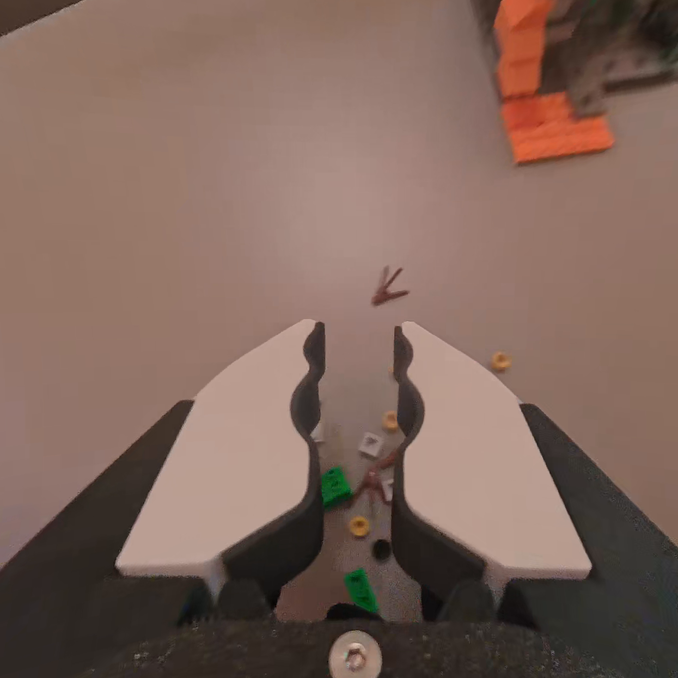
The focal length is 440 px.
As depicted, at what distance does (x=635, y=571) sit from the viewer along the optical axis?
0.059 metres

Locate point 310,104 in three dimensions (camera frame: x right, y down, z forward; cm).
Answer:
(-1.3, -11.4, 22.5)

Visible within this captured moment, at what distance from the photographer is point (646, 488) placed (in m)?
0.177

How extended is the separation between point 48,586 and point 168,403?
0.137 m

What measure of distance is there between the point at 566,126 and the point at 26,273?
10.31 inches

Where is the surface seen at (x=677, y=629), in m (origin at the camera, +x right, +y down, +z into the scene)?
(0.044, 0.038, 0.052)

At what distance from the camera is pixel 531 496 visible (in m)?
0.070

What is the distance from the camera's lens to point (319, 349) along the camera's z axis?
124 mm

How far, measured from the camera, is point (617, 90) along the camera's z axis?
8.73 inches

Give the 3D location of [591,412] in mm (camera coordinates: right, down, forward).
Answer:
(112, 34, 185)

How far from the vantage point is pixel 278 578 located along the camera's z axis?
0.072m

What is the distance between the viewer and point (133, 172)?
0.720ft

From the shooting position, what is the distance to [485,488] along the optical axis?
7.2 cm

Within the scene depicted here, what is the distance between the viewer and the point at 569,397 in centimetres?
18.7
